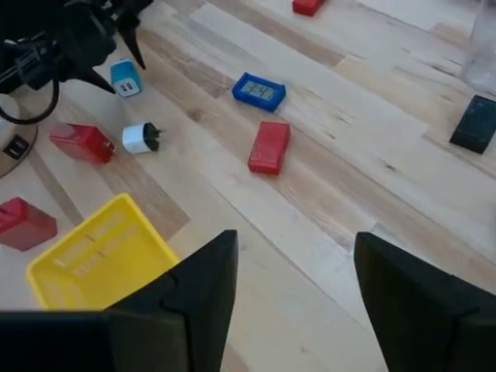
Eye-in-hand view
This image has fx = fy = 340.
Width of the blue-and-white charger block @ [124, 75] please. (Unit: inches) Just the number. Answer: 1.4
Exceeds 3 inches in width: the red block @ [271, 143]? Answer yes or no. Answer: No
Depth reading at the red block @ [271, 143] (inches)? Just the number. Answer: 15.0
